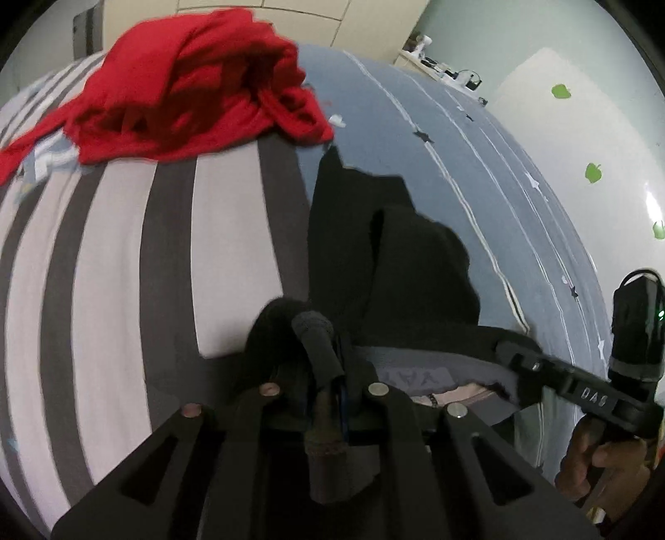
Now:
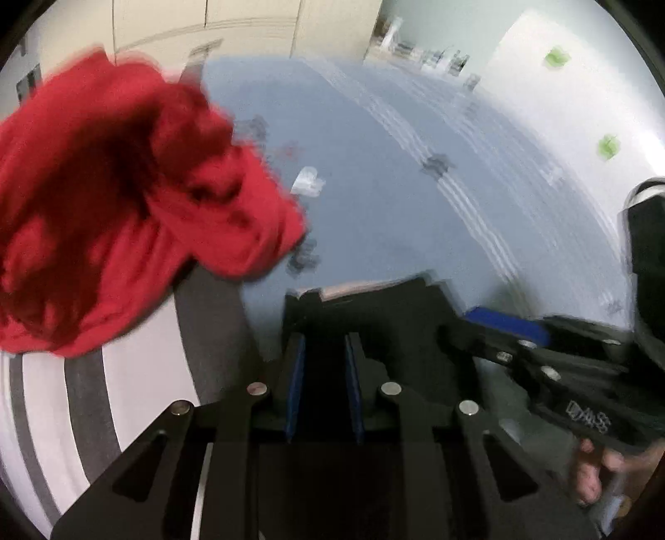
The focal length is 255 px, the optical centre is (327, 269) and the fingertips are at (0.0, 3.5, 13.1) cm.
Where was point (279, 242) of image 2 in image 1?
[321, 134]
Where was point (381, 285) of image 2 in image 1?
[374, 174]
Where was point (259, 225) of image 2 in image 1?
[313, 121]
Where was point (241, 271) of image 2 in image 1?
[300, 139]
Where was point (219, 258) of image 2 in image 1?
[289, 130]
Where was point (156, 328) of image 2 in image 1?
[241, 155]
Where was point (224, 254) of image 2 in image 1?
[293, 129]
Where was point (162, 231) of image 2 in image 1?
[261, 109]
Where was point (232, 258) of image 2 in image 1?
[296, 132]
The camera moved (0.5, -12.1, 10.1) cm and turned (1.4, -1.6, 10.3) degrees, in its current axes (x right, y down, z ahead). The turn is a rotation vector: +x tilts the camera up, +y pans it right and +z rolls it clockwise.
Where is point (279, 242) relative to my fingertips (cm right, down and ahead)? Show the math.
Match in image 1: (321, 134)
Lens distortion: too large to triangulate
Estimated depth ≈ 15.2 cm
Right of the camera = (x - centre x) × depth / focal length = (279 - 327) × 15.2 / 255 = -2.9 cm
Down from the camera = (y - centre y) × depth / focal length = (242 - 269) × 15.2 / 255 = -1.6 cm
From the fingertips = (right, down, depth) - fingertips = (-2.9, -1.6, 15.2) - (0.0, 3.5, 13.1) = (-2.9, -5.1, 2.1) cm
Would the fingertips close on that exact spot? no
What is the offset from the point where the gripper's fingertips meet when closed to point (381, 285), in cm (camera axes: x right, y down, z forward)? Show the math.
Match in image 1: (374, 174)
Lens distortion: too large to triangulate
Estimated depth ≈ 17.0 cm
Right of the camera = (x - centre x) × depth / focal length = (381 - 327) × 17.0 / 255 = 3.6 cm
Down from the camera = (y - centre y) × depth / focal length = (285 - 269) × 17.0 / 255 = 1.1 cm
From the fingertips = (right, down, depth) - fingertips = (3.6, 1.1, 17.0) - (0.0, 3.5, 13.1) = (3.6, -2.4, 3.9) cm
Would the fingertips close on that exact spot? no
